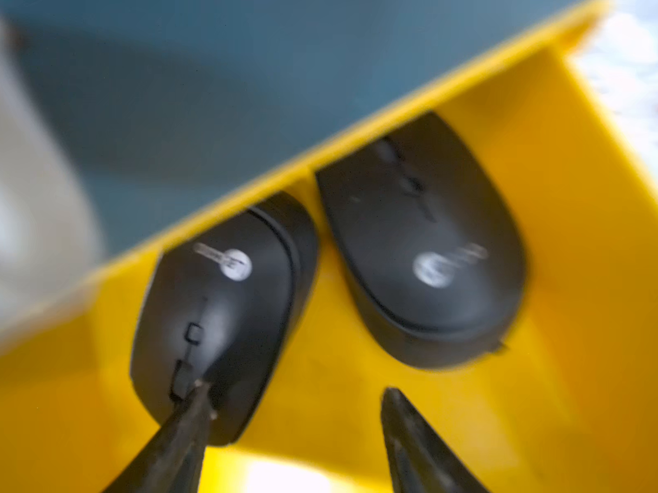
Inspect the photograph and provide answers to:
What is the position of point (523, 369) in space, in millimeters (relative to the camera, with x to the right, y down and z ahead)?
(91, 54, 138)

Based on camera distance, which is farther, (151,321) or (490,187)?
(490,187)

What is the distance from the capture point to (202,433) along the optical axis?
0.079 metres

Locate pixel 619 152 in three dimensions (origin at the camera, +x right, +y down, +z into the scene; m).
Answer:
(0.089, -0.027, 0.093)

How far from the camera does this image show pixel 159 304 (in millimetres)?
101

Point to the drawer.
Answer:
(566, 273)

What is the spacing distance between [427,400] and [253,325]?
0.303 feet

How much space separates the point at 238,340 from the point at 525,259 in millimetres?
117

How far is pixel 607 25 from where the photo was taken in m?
0.227

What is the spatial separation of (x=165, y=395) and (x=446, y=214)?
0.419 feet

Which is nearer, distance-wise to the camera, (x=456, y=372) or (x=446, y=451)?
(x=446, y=451)

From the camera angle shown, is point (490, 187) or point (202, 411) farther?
point (490, 187)

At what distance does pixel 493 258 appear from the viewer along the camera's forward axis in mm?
115

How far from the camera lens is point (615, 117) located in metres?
0.208

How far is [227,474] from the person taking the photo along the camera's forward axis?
12.8cm

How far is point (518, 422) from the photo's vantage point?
13.3 cm

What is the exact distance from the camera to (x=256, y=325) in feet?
0.324

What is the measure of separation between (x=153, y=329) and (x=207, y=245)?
37 millimetres
